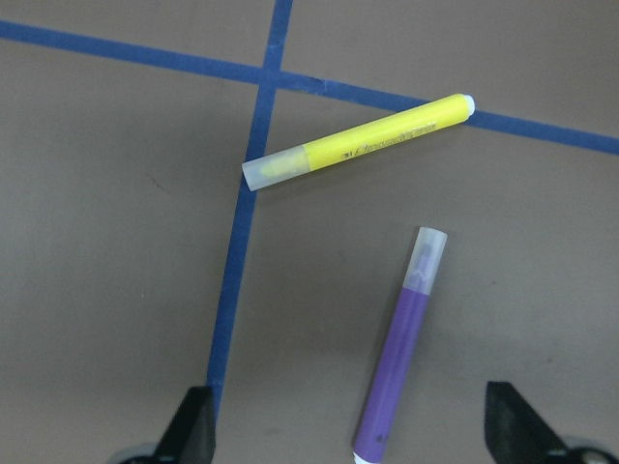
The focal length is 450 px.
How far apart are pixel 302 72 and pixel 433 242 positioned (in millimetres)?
121

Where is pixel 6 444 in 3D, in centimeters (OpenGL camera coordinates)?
(-16.6, -11.5, -24.2)

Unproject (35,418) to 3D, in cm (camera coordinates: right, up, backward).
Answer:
(-15.1, -10.1, -24.3)

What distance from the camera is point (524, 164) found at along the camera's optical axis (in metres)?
0.26

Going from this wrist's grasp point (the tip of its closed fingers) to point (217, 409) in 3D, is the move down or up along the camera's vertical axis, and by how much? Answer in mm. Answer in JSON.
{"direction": "down", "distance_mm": 39}

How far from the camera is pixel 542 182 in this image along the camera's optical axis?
0.26 m

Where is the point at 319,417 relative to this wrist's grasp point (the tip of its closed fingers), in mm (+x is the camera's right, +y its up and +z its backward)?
(-8, -45, -89)

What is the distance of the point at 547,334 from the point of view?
10.08 inches

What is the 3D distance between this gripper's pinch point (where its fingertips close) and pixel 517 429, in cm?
5.8

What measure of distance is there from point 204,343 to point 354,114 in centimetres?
15.3

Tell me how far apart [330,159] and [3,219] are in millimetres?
182

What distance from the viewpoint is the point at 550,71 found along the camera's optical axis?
0.26m

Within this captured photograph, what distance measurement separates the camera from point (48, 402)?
244mm

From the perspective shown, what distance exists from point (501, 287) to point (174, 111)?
0.688 feet

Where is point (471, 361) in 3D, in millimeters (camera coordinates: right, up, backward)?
(90, -72, -254)

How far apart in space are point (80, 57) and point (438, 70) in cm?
20.2

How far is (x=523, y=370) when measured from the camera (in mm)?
255

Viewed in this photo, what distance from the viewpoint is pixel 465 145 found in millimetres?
257

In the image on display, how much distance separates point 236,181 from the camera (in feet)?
0.82

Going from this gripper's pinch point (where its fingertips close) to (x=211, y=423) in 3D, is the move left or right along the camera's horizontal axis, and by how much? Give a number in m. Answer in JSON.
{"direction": "left", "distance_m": 0.044}

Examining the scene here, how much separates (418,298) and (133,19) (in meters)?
0.22

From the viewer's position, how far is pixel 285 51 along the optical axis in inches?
10.01
